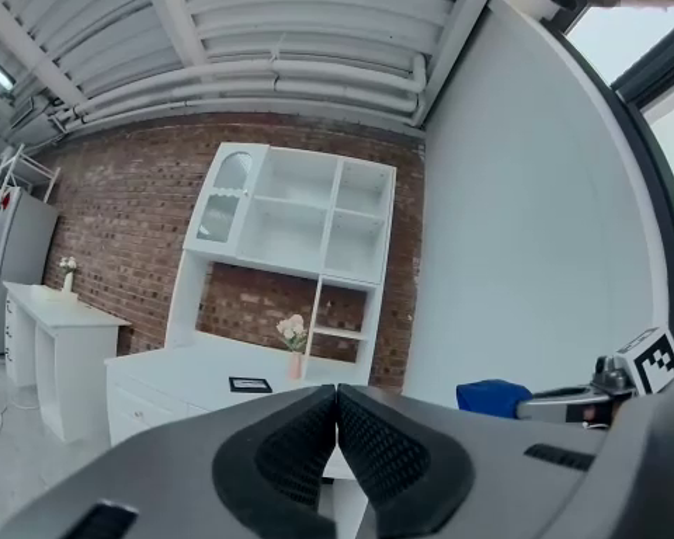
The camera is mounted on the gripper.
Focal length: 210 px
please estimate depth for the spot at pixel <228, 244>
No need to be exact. 93cm
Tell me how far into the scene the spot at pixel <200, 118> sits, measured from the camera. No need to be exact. 144cm
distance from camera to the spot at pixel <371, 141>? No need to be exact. 148cm
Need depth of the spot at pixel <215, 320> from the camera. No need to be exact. 117cm
